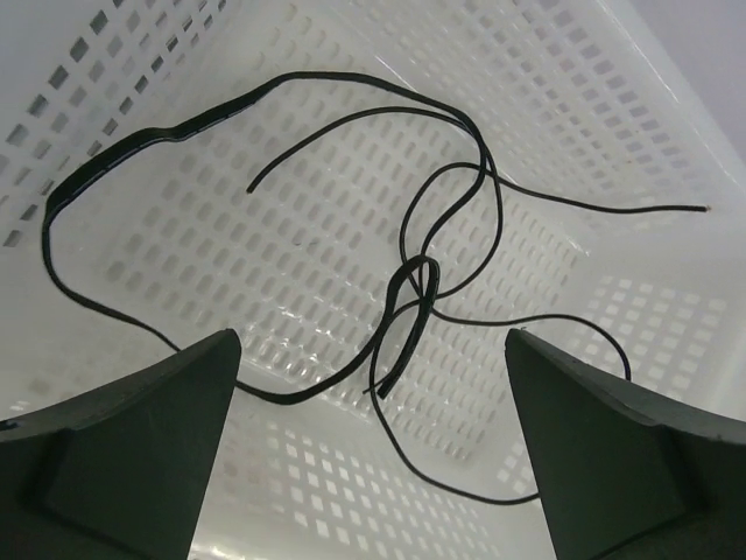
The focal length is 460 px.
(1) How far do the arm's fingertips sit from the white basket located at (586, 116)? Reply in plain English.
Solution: The white basket located at (586, 116) is located 195 mm from the end effector's fingertips.
